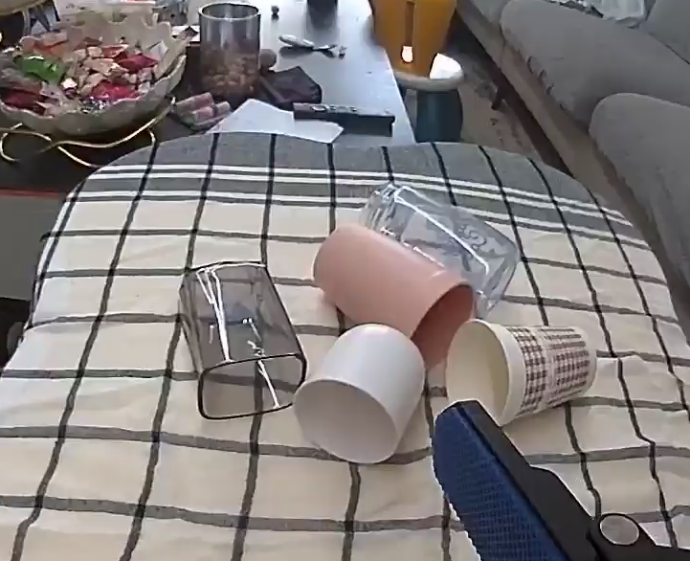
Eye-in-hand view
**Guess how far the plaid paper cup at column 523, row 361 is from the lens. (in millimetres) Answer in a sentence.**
From the viewpoint of this photo, the plaid paper cup at column 523, row 361 is 352 millimeters away.

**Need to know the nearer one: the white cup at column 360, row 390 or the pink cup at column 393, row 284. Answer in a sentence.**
Comparing the white cup at column 360, row 390 and the pink cup at column 393, row 284, the smaller distance from the camera belongs to the white cup.

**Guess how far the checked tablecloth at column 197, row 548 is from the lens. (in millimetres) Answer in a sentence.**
The depth of the checked tablecloth at column 197, row 548 is 295 millimeters.

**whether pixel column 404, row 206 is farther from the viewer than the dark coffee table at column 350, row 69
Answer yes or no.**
no

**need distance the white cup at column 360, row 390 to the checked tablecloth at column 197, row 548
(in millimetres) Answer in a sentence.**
Measured in 3D, the distance from the white cup at column 360, row 390 to the checked tablecloth at column 197, row 548 is 125 millimeters.

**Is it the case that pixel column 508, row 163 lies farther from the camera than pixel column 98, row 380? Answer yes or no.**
yes

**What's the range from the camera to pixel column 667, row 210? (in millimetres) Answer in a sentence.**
From the lens, pixel column 667, row 210 is about 941 millimeters away.

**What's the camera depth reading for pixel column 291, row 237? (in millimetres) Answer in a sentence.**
Pixel column 291, row 237 appears at a camera distance of 509 millimeters.

